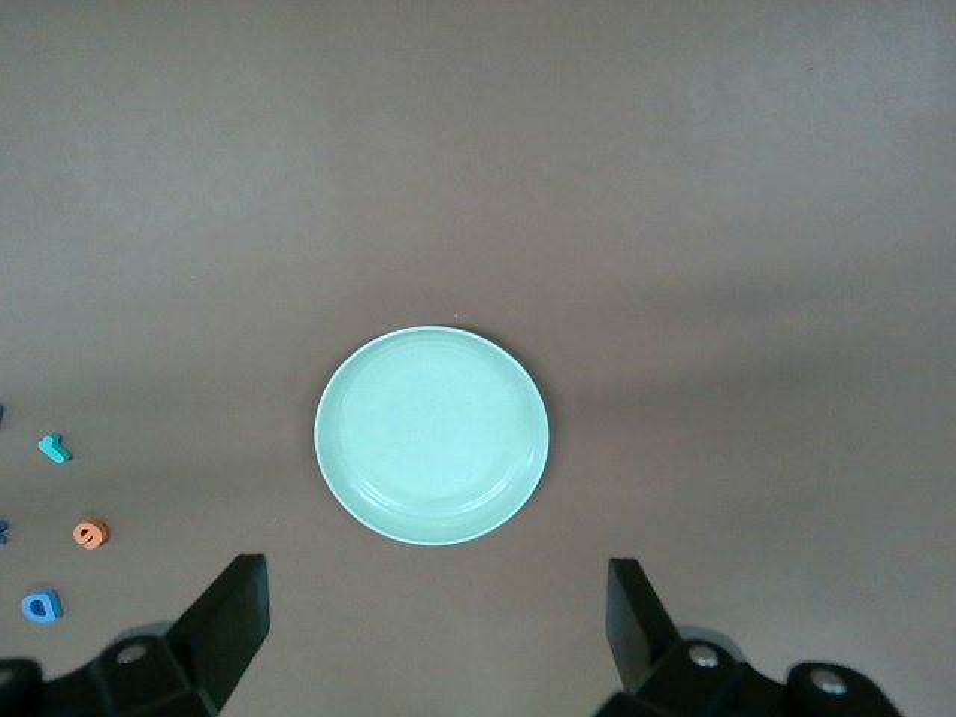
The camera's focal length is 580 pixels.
In the gripper's forward direction, the gap from the tips to the blue plate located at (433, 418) measures 33.6 cm.
In this image, the blue plate sits on the gripper's left.
